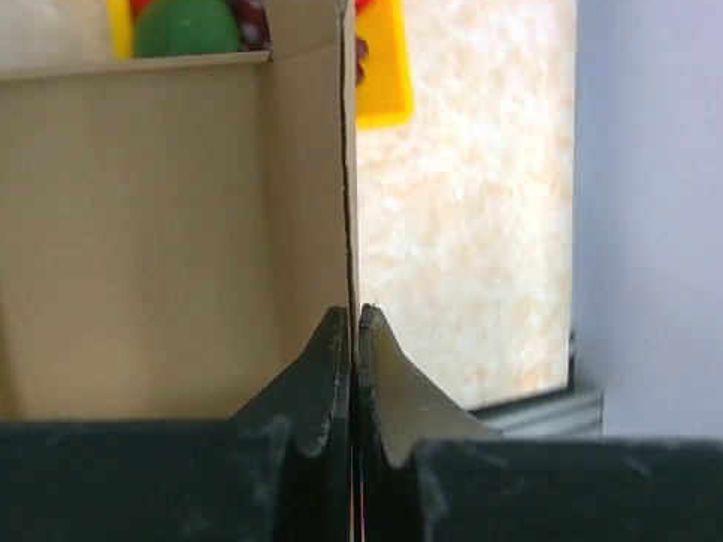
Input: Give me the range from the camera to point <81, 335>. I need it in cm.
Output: around 34.2 cm
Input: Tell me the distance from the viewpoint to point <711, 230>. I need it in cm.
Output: around 68.5 cm
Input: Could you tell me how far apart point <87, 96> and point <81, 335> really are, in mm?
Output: around 138 mm
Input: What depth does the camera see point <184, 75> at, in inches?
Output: around 12.5 in
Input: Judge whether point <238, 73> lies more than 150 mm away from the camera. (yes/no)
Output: yes
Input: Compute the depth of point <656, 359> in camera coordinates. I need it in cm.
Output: around 74.6 cm
